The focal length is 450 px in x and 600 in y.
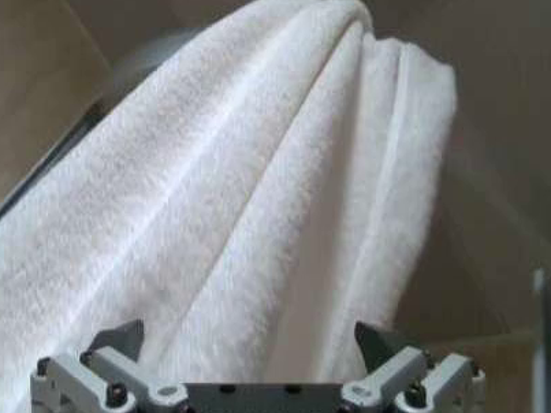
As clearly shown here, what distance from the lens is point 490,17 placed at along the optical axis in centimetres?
72.7

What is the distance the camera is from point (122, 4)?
0.983 metres

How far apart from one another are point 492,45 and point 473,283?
42.5 centimetres

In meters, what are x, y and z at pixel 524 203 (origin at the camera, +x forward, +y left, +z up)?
(0.467, -0.242, 0.003)

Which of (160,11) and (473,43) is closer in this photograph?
(473,43)

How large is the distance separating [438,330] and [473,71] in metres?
0.526

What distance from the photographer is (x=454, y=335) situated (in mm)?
1110

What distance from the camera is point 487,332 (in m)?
1.069

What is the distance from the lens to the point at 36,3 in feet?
3.295

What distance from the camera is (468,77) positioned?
782 mm

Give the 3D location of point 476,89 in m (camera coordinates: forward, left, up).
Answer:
(0.789, -0.336, 0.149)

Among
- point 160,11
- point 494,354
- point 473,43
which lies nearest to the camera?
point 473,43

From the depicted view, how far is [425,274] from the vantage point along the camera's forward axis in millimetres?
1042

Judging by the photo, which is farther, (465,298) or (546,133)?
(465,298)

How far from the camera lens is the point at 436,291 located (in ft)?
3.507

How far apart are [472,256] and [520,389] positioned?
0.224 m

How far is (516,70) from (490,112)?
67 millimetres

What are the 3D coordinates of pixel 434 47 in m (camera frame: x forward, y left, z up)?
(0.778, -0.264, 0.202)

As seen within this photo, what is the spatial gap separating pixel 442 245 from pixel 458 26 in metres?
0.376

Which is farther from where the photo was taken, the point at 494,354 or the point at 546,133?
the point at 494,354

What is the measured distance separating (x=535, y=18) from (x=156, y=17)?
70.8cm

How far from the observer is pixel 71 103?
102.1cm

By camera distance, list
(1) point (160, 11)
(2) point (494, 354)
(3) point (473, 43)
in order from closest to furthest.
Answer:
1. (3) point (473, 43)
2. (1) point (160, 11)
3. (2) point (494, 354)
